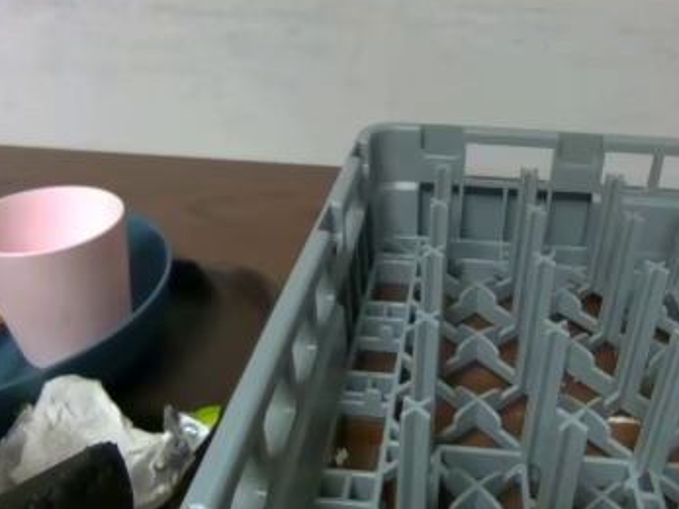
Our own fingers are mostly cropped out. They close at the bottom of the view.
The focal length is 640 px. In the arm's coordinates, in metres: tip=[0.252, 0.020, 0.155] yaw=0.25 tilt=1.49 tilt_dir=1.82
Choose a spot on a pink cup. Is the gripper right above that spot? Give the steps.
Pink cup: pixel (63, 316)
Going straight down, the gripper lands: below the picture
Error right in the picture: about -0.181 m
Error up in the picture: about 0.194 m
Picture right, in the arm's axes = (cos(yaw), sin(yaw)) = (cos(0.25), sin(0.25)) = (0.969, 0.247)
Picture up, in the arm's axes = (-sin(yaw), cos(yaw)) = (-0.247, 0.969)
Move = error right * picture right + error up * picture up = -0.181 * (0.969, 0.247) + 0.194 * (-0.247, 0.969) = (-0.223, 0.143) m
Goal = tip + move = (0.252, 0.020) + (-0.223, 0.143) = (0.029, 0.163) m
Length of the move = sqrt((-0.223)^2 + 0.143^2) = 0.265 m
Lined up (within 0.02 m)? 0.265 >= 0.02, so no
